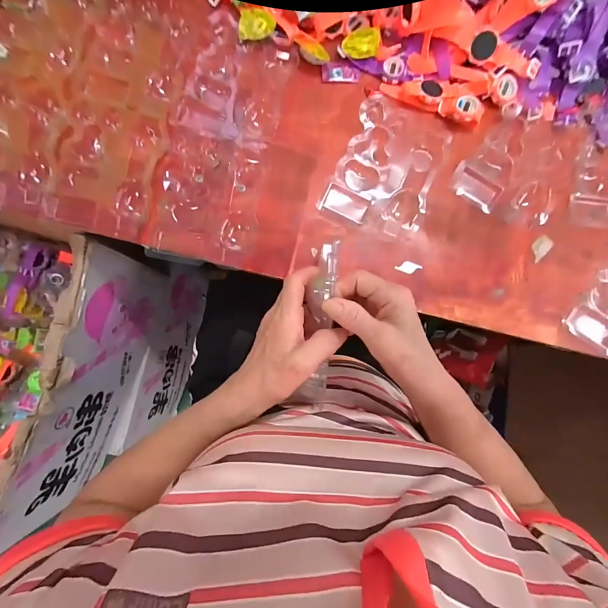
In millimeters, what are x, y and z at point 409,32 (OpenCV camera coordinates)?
(148, -380, 415)

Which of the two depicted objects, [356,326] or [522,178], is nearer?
[356,326]

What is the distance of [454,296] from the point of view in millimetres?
400

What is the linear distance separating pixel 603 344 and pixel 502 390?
0.523 metres

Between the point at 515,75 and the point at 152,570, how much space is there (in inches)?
25.39

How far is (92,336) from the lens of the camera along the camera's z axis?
1.627 ft

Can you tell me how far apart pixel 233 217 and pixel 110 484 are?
312mm

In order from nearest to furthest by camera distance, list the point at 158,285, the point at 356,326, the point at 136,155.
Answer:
1. the point at 356,326
2. the point at 136,155
3. the point at 158,285

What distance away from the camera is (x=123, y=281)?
1.817 ft

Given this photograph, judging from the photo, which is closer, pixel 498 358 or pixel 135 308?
pixel 135 308

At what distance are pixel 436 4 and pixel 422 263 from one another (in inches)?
13.64

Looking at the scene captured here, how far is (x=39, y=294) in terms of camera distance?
0.597 metres

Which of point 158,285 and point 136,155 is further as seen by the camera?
point 158,285

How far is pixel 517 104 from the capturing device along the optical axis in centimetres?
40.9

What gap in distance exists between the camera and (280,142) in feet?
1.328

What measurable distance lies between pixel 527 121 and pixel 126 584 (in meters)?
0.628

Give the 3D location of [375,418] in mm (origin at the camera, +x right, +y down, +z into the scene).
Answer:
(73, 116, 301)

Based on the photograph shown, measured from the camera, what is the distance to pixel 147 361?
73.4cm

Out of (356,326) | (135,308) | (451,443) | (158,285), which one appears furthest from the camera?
(158,285)

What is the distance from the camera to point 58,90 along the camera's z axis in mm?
390

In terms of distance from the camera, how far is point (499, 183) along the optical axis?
40.3cm

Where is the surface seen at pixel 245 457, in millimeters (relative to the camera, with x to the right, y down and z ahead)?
(-43, 113, 219)

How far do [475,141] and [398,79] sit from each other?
142 millimetres
